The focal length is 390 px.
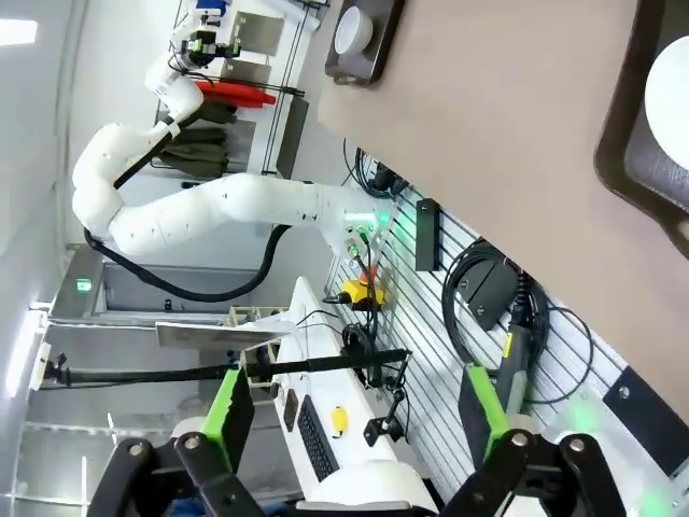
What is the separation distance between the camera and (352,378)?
0.936 m

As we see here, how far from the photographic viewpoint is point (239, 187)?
79.5cm

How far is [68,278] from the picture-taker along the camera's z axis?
3.320 m

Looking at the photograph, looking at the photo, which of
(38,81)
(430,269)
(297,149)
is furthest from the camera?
(297,149)

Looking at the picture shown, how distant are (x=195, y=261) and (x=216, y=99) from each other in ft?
6.578

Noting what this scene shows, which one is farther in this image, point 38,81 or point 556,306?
point 38,81

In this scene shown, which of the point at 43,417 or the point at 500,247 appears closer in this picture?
the point at 500,247

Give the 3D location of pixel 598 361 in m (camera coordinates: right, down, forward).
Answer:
(0.334, 0.127, 0.442)

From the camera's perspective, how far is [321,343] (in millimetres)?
1087

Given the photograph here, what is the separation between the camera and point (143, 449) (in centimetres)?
8.7

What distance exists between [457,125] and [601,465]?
50.9 centimetres

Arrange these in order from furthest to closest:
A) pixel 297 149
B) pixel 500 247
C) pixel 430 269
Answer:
pixel 297 149, pixel 430 269, pixel 500 247

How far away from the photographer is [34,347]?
2.441 meters

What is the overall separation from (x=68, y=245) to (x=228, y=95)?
7.825 feet

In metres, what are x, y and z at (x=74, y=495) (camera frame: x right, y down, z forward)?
(-1.872, 1.559, 1.853)

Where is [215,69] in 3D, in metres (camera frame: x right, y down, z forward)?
(-1.304, -1.925, 3.328)

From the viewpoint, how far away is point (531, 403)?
0.536 metres

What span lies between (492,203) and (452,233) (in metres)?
0.276

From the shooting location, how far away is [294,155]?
402.6 centimetres

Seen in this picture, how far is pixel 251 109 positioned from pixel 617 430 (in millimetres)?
4003

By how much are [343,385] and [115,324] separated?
3.225m

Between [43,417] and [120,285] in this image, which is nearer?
[43,417]

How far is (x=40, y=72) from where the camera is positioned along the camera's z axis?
209.0 centimetres
